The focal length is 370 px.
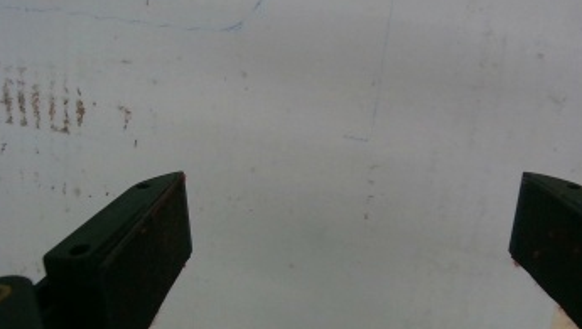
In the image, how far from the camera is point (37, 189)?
27.3cm

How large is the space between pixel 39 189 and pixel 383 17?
0.861 feet

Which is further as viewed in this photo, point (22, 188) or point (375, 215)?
point (22, 188)

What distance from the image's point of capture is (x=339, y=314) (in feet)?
0.770

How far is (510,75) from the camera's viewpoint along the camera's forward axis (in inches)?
7.71

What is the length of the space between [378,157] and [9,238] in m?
0.276

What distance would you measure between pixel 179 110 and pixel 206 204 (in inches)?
2.51

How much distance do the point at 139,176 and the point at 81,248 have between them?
20.0 cm

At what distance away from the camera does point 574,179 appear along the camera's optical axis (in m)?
0.195

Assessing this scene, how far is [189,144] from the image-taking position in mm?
243

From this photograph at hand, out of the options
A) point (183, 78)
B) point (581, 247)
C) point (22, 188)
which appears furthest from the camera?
point (22, 188)

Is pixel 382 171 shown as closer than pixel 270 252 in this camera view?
Yes

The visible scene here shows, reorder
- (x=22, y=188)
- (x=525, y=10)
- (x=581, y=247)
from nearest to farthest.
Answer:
(x=581, y=247), (x=525, y=10), (x=22, y=188)

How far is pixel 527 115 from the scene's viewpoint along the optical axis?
0.644 ft

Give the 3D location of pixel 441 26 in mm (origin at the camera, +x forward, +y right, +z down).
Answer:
(201, 85, -78)

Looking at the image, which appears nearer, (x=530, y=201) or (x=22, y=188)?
(x=530, y=201)

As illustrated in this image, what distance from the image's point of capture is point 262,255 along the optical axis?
0.793 ft

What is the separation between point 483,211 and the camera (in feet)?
0.681

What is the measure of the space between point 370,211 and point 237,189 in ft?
0.282

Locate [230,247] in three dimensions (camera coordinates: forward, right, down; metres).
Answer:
(0.246, -0.040, 0.055)

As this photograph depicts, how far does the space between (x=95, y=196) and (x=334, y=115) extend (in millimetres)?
176

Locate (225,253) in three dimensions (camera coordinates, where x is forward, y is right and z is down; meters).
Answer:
(0.247, -0.043, 0.060)

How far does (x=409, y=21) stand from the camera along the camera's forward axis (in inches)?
8.04
